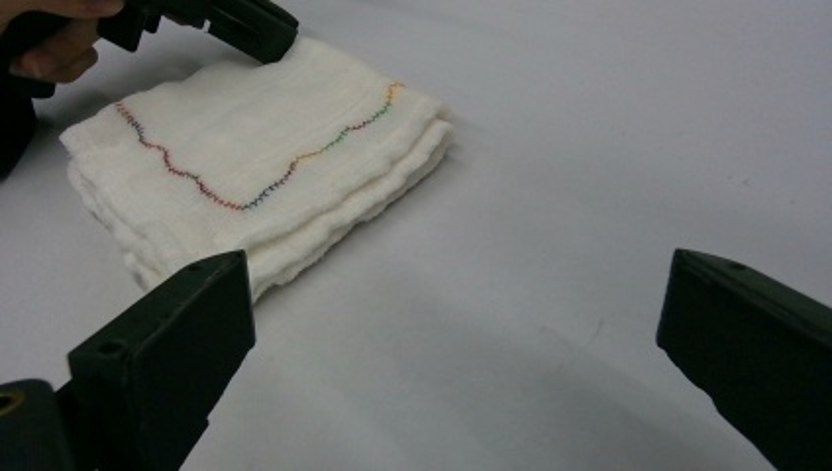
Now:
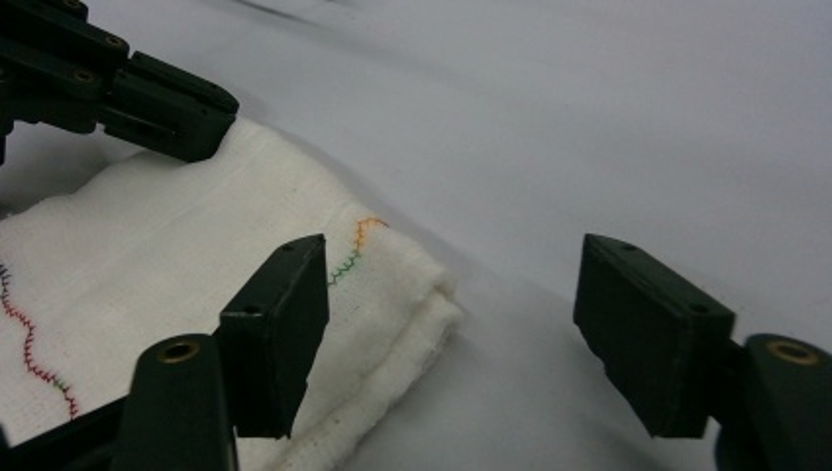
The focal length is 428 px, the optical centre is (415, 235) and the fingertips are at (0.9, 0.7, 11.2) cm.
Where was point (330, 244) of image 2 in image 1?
[371, 99]
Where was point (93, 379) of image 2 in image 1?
[214, 171]
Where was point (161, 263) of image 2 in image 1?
[252, 116]
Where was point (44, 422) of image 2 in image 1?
[181, 196]
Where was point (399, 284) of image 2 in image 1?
[416, 114]
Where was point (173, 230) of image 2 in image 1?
[259, 98]
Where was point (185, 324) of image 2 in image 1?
[275, 141]
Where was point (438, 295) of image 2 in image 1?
[439, 120]
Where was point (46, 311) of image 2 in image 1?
[174, 142]
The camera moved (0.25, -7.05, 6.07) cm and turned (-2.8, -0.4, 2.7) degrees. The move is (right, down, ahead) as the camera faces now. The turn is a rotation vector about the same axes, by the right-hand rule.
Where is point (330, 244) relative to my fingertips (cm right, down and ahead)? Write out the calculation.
Same point in image 1: (371, 99)
Lens distortion: small
With the camera's turn undone = (371, 99) rotated by (2.8, 0.4, -2.7) degrees = (366, 78)
Shift in y = 78 − 244 = -166 px
Pixels from centre = 78 − 235 = -157 px
Depth = (focal length × move down − pixels from centre × move ahead) / shift = (428 × (-7.05) − (-157) × 6.07) / (-166) = (-3017.4 − (-952.99)) / (-166) = -2064.41 / (-166) = 12.4 cm
Right of the camera = (x − centre x) × depth / focal length = (330 − 415) × 12.4 / 428 = -2.5 cm
Down from the camera = (y − centre y) × depth / focal length = (244 − 235) × 12.4 / 428 = 0.3 cm
Offset = (right, down, depth) − fingertips = (-2.5, 0.3, 12.4) − (0.9, 0.7, 11.2) = (-3.4, -0.4, 1.2) cm
Would closing now pinch that exact spot? maybe
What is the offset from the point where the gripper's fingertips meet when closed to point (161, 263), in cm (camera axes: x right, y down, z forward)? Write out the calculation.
Same point in image 1: (252, 116)
Lens distortion: small
With the camera's turn undone = (252, 116) rotated by (2.8, 0.4, -2.7) degrees = (247, 101)
Shift in y = 101 − 263 = -162 px
Pixels from centre = 101 − 235 = -134 px
Depth = (focal length × move down − pixels from centre × move ahead) / shift = (428 × (-7.05) − (-134) × 6.07) / (-162) = (-3017.4 − (-813.38)) / (-162) = -2204.02 / (-162) = 13.6 cm
Right of the camera = (x − centre x) × depth / focal length = (161 − 415) × 13.6 / 428 = -8.1 cm
Down from the camera = (y − centre y) × depth / focal length = (263 − 235) × 13.6 / 428 = 0.9 cm
Offset = (right, down, depth) − fingertips = (-8.1, 0.9, 13.6) − (0.9, 0.7, 11.2) = (-9.0, 0.2, 2.4) cm
Would closing now pinch that exact spot? no
